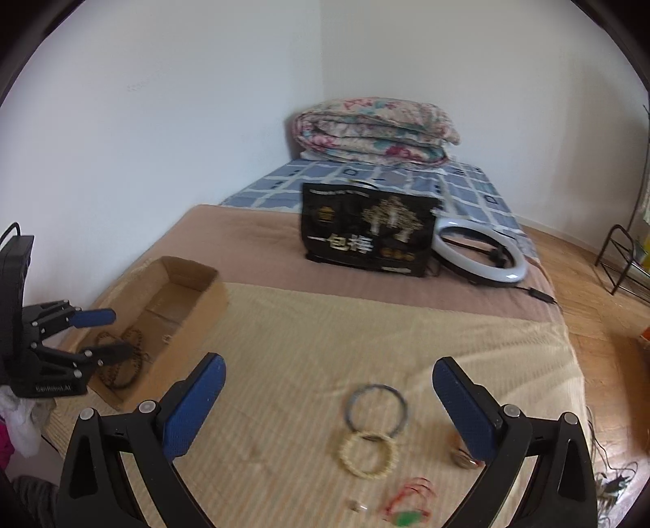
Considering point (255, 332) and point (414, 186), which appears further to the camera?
point (414, 186)

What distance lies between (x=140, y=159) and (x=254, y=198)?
398 millimetres

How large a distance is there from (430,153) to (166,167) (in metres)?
1.014

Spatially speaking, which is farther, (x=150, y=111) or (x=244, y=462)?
(x=150, y=111)

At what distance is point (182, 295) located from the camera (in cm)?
39.4

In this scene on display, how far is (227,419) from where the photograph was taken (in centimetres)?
24.6

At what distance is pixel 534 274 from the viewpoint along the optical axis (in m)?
0.427

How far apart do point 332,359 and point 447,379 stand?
23.4 cm

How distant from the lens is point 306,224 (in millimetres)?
436

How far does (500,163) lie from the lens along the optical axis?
114.8cm

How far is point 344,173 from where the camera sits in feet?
3.051

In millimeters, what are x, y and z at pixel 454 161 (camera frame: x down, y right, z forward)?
(-739, 782, 1257)

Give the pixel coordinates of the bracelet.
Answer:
[367, 452]

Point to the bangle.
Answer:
[377,410]

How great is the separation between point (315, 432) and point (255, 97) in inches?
41.81

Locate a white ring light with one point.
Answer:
[479, 253]

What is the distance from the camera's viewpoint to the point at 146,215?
513mm

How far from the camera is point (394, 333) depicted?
1.103 ft

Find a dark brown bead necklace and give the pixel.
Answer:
(118,365)

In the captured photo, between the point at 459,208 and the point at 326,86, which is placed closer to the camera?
the point at 459,208

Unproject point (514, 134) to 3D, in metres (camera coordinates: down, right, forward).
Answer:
(-0.894, 1.137, 0.983)
